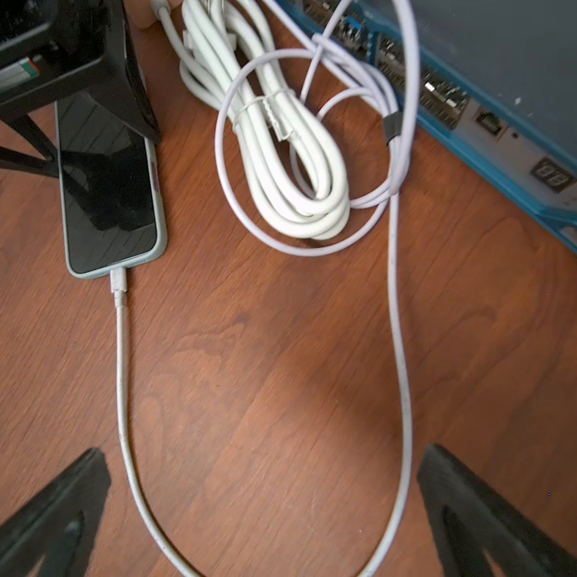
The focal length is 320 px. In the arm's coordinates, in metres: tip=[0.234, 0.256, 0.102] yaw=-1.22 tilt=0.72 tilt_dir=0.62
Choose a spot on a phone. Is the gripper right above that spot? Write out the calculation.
Phone: at (109, 199)
Going straight down, the gripper lands at: (308, 421)
Offset right in the picture ≈ -0.136 m
Offset up in the picture ≈ 0.134 m
Picture right, in the arm's axes = (cos(yaw), sin(yaw)) = (cos(-1.22), sin(-1.22)) = (0.344, -0.939)
Picture up, in the arm's axes = (-sin(yaw), cos(yaw)) = (0.939, 0.344)
Move = offset right × picture right + offset up × picture up = -0.136 × (0.344, -0.939) + 0.134 × (0.939, 0.344) = (0.079, 0.174) m
Goal = tip + move = (0.234, 0.256) + (0.079, 0.174) = (0.313, 0.430) m
Distance to move = √(0.079² + 0.174²) = 0.191 m
Lined up (within 0.02 m)? 0.191 ≥ 0.02, so no
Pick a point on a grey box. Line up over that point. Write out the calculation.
Grey box: at (570, 75)
Going straight down, the gripper lands at: (308, 421)
Offset right in the picture ≈ 0.121 m
Offset up in the picture ≈ 0.143 m
Picture right, in the arm's axes = (cos(yaw), sin(yaw)) = (cos(-1.22), sin(-1.22)) = (0.344, -0.939)
Picture up, in the arm's axes = (-sin(yaw), cos(yaw)) = (0.939, 0.344)
Move = offset right × picture right + offset up × picture up = 0.121 × (0.344, -0.939) + 0.143 × (0.939, 0.344) = (0.176, -0.064) m
Goal = tip + move = (0.234, 0.256) + (0.176, -0.064) = (0.410, 0.192) m
Distance to move = √(0.176² + (-0.064)²) = 0.187 m
Lined up before the move (within 0.02 m)? 0.187 ≥ 0.02, so no
